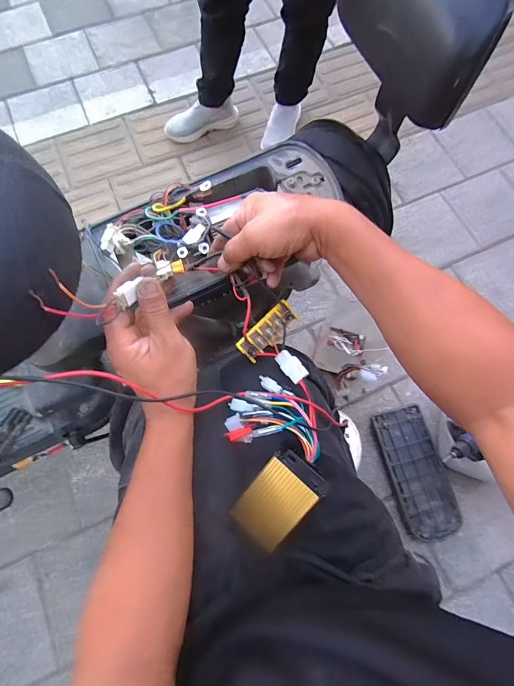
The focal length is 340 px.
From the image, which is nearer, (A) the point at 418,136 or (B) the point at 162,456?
(B) the point at 162,456

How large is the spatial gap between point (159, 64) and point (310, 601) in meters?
1.681

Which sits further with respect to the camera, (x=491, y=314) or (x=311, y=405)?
(x=311, y=405)

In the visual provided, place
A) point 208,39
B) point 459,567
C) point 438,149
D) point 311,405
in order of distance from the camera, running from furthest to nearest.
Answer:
point 438,149 > point 208,39 > point 459,567 > point 311,405

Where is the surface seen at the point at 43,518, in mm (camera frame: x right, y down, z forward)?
(-475, 389, 753)

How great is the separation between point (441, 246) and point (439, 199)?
170 mm

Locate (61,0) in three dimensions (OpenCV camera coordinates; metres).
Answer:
(-0.860, -1.505, 1.488)

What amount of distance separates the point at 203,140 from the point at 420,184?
73.7 cm

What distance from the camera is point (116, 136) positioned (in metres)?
1.164

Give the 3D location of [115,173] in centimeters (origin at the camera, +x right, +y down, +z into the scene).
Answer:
(-46.1, -55.1, 110.2)

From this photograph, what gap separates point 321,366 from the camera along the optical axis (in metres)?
0.853

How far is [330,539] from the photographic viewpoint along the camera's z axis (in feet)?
1.258

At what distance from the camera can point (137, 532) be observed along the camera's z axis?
30.3cm

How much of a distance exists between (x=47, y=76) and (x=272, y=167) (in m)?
1.442

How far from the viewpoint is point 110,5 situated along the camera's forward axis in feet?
4.883

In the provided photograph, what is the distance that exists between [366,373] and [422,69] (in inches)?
21.37

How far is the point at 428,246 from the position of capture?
1016 millimetres

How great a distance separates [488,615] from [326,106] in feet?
5.199

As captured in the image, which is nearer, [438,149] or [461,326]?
[461,326]

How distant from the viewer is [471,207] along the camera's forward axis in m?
1.051

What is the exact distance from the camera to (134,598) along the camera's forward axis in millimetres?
282

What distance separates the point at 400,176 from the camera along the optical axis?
1.090 m

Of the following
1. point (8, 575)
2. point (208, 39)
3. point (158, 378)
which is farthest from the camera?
point (208, 39)
